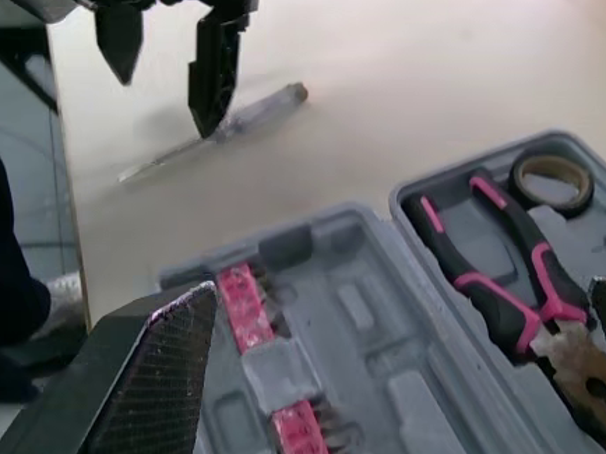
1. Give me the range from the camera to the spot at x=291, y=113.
approximately 37.2 centimeters
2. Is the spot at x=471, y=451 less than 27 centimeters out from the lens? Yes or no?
yes
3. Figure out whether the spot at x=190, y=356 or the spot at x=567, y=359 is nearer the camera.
the spot at x=190, y=356
